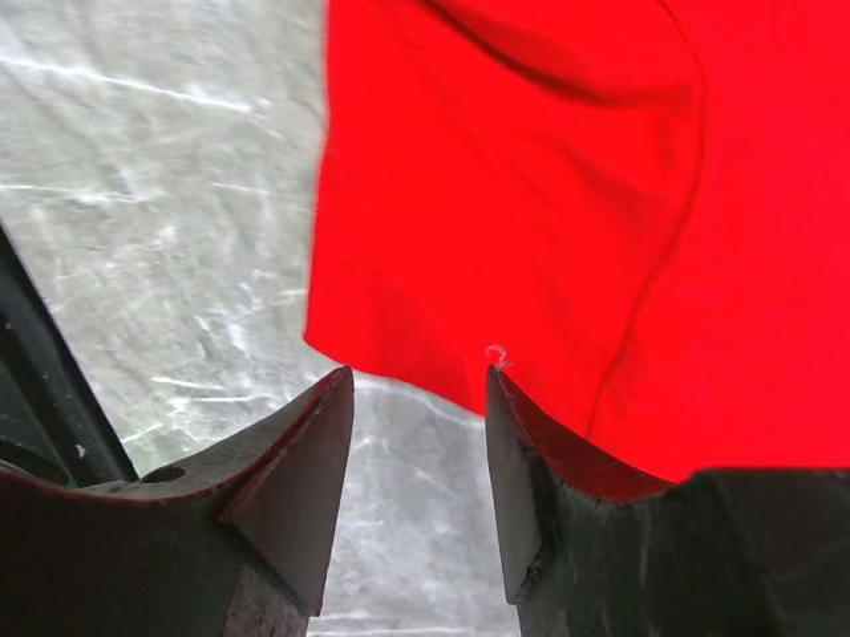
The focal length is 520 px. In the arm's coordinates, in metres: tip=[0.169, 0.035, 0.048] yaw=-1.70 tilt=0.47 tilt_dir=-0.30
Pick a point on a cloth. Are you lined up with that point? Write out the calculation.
Cloth: pixel (589, 195)
Spot straight below the gripper: (412, 322)
Error right in the image ≈ 0.059 m
Error up in the image ≈ 0.044 m
Image right, in the arm's axes = (cos(yaw), sin(yaw)) = (cos(-1.70), sin(-1.70)) = (-0.129, -0.992)
Image up, in the arm's axes = (-sin(yaw), cos(yaw)) = (0.992, -0.129)
Move = error right × image right + error up × image up = 0.059 × (-0.129, -0.992) + 0.044 × (0.992, -0.129) = (0.036, -0.064) m
Goal = tip + move = (0.169, 0.035) + (0.036, -0.064) = (0.205, -0.029) m
Length of the move = √(0.036² + (-0.064)²) = 0.073 m
Lined up (within 0.02 m)? 0.073 ≥ 0.02, so no
